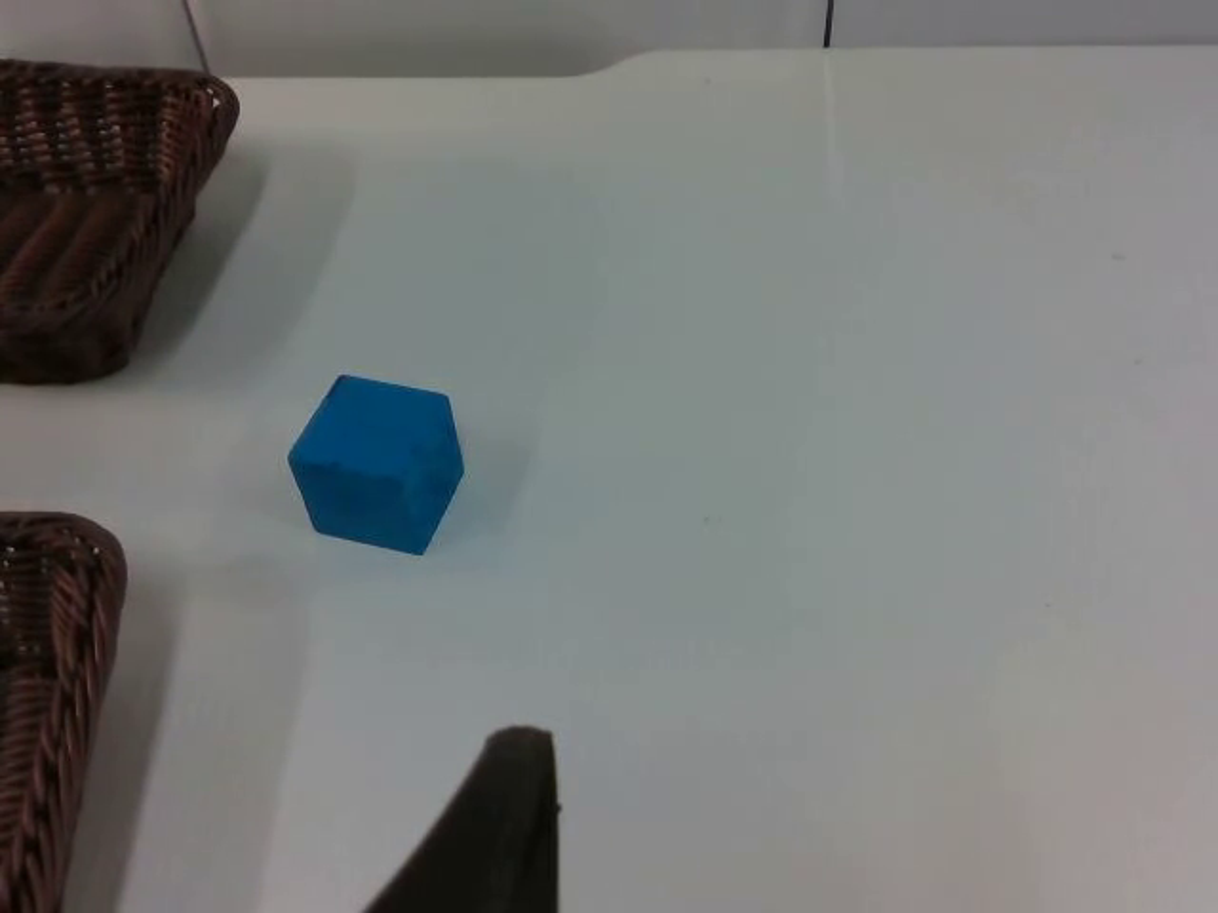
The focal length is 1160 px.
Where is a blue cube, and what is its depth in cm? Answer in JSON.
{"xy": [373, 461], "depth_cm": 45.0}
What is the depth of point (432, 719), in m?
0.430
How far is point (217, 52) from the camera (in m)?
0.743
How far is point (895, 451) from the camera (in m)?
0.506
